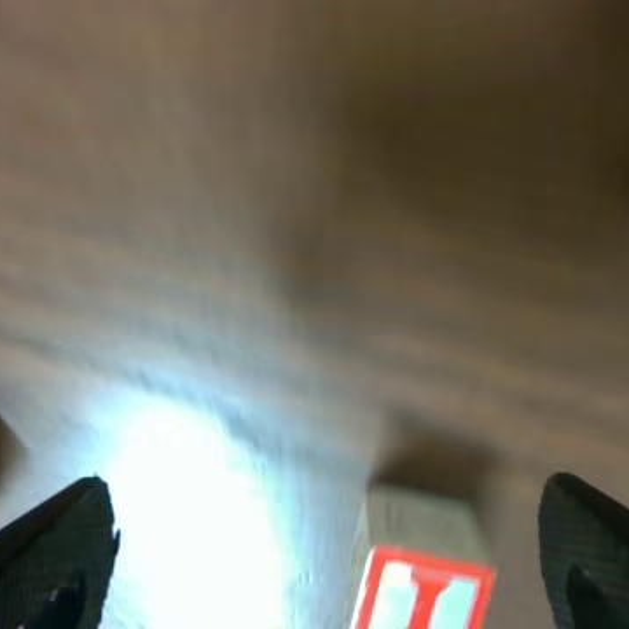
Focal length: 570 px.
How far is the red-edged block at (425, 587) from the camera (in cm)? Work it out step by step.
Real span ≈ 3.0 cm
Endpoints: (362, 587), (491, 587)
Span in the image = 491 - 362 = 129 px
Distance = focal length * real span / span in the image = 570 * 3.0 / 129 = 13.3 cm
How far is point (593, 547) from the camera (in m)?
0.077
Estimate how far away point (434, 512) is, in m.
0.152
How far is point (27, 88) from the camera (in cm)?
14.9
